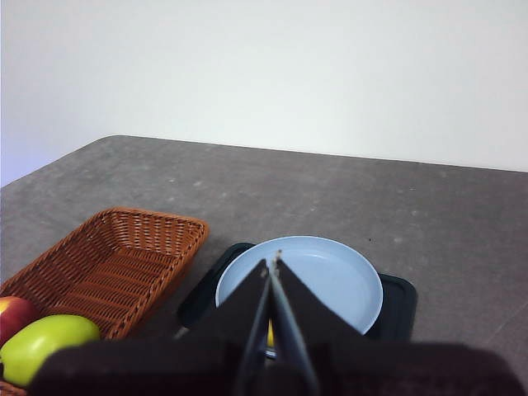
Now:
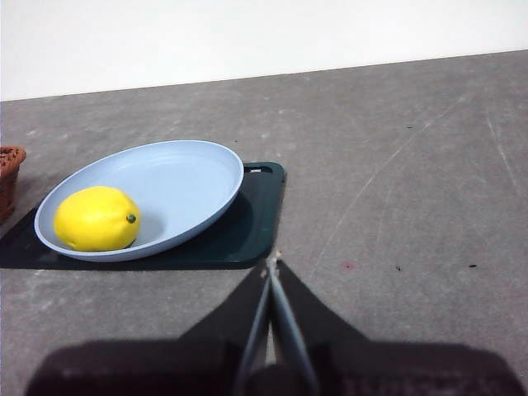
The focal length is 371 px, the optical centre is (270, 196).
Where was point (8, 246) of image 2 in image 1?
[190, 307]
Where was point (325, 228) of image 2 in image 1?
hidden
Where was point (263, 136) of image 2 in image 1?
[396, 240]
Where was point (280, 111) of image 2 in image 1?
[414, 212]
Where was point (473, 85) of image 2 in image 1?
out of view
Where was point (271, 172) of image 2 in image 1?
[403, 292]
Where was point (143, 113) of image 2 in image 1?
[286, 183]
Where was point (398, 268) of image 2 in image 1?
out of view
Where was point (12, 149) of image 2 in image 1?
[200, 225]
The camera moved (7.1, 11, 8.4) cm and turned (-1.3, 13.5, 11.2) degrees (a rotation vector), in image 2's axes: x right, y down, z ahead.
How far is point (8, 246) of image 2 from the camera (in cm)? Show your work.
Match in image 1: (190, 307)
Lens distortion: small
Without the rotation = (190, 307) rotated by (1.3, -13.5, -11.2) degrees = (118, 329)
Shift in x = 118 − 8 = 110 px
Pixels from centre = 118 − 270 = -152 px
Depth = (focal length × move right − pixels from centre × move ahead) ÷ shift = (371 × 7.1 − (-152) × 8.4) ÷ 110 = (2634.1 − (-1276.8)) ÷ 110 = 3910.9 ÷ 110 = 35.6 cm
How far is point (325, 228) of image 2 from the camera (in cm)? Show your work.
Match in image 1: hidden, so can't triangulate
Depth ≈ 33.1 cm
